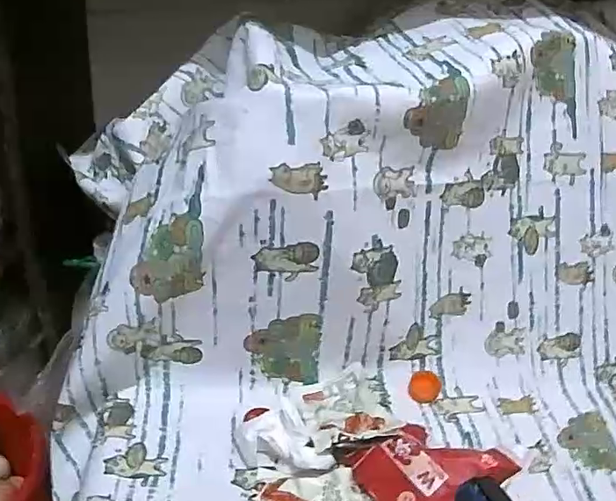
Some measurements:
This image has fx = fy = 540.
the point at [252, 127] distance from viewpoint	40 cm
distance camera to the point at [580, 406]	48 cm
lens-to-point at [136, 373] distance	47 cm
